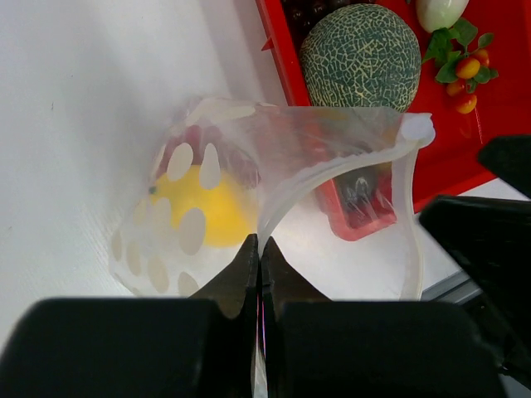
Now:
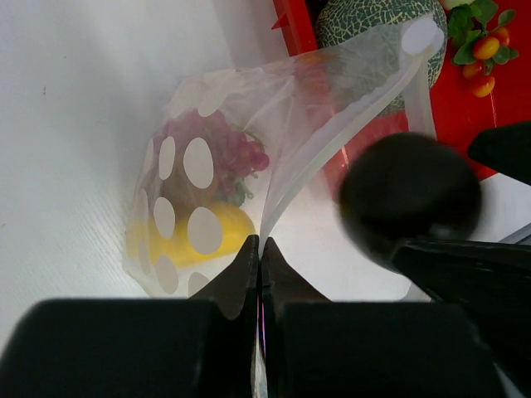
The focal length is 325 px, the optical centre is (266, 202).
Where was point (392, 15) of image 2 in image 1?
[364, 42]
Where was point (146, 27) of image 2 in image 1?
[144, 49]
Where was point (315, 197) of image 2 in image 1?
[303, 208]
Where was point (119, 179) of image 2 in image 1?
[117, 188]
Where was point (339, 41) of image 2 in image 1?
[319, 67]
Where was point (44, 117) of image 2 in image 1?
[50, 130]
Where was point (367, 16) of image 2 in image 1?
[342, 44]
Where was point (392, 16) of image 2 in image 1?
[365, 44]
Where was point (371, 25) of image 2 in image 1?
[346, 52]
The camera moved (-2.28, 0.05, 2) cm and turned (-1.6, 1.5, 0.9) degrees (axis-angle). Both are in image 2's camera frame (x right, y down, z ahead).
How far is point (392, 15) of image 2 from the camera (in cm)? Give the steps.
Same point in image 1: (364, 42)
Lens distortion: small
Corrected for the turn = (364, 42) rotated by (1.6, -1.5, -0.9) degrees = (354, 30)
Parallax in x = 354 - 392 = -38 px
Pixels from centre = 354 - 266 = 88 px
Depth = (focal length * move right - pixels from centre * move ahead) / parallax = (325 * (-2.28) - 88 * 2) / (-38) = (-741 - 176) / (-38) = -917 / (-38) = 24.1 cm
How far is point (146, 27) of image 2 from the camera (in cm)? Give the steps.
Same point in image 1: (144, 49)
Lens distortion: small
Corrected for the turn = (144, 49) rotated by (1.6, -1.5, -0.9) degrees = (130, 38)
Parallax in x = 130 - 146 = -16 px
Pixels from centre = 130 - 266 = -136 px
Depth = (focal length * move right - pixels from centre * move ahead) / parallax = (325 * (-2.28) - (-136) * 2) / (-16) = (-741 - (-272)) / (-16) = -469 / (-16) = 29.3 cm
